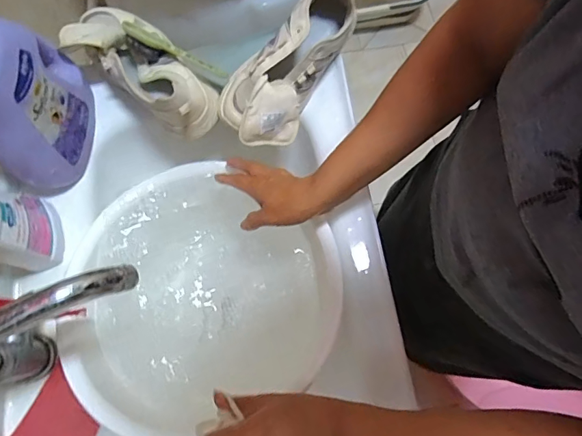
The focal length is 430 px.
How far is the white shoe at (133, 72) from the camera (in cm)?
59.1
